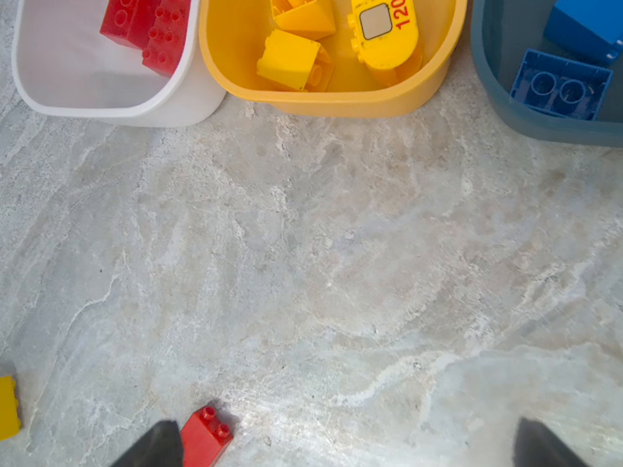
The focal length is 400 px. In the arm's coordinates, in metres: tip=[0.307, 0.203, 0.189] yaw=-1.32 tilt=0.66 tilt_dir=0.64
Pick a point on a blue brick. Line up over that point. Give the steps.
Blue brick: pixel (600, 13)
Where the gripper would land: (420, 335)
Offset right in the image: about 0.106 m
Offset up in the image: about 0.168 m
Image right, in the arm's axes = (cos(yaw), sin(yaw)) = (cos(-1.32), sin(-1.32)) = (0.248, -0.969)
Image up, in the arm's axes = (-sin(yaw), cos(yaw)) = (0.969, 0.248)
Move = offset right * image right + offset up * image up = 0.106 * (0.248, -0.969) + 0.168 * (0.969, 0.248) = (0.189, -0.061) m
Target = tip + move = (0.307, 0.203) + (0.189, -0.061) = (0.496, 0.142) m
Length of the move = sqrt(0.189^2 + (-0.061)^2) = 0.199 m
Lined up before moving (within 0.02 m)? 0.199 >= 0.02, so no
